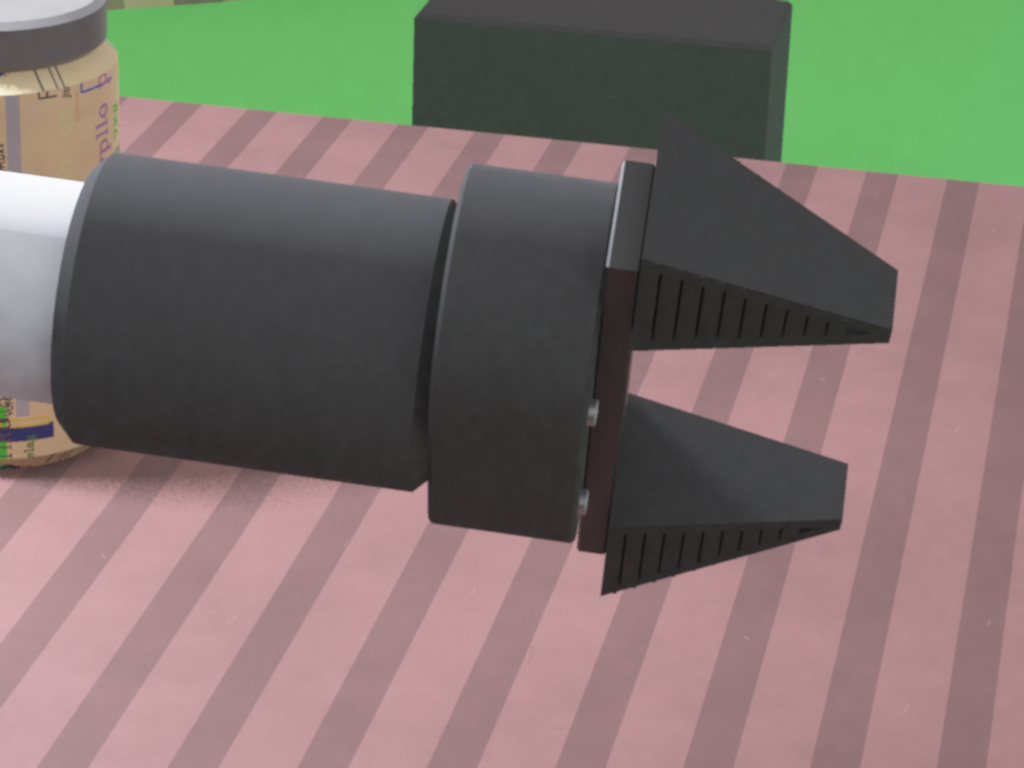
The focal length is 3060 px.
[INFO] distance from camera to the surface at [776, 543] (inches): 23.8
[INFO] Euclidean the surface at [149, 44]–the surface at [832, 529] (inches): 146.7
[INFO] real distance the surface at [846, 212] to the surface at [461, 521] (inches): 23.3
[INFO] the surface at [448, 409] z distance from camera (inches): 21.5
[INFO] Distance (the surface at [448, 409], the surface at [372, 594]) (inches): 12.4
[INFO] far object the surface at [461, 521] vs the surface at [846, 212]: surface at [846, 212]
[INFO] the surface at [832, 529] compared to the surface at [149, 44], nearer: surface at [832, 529]
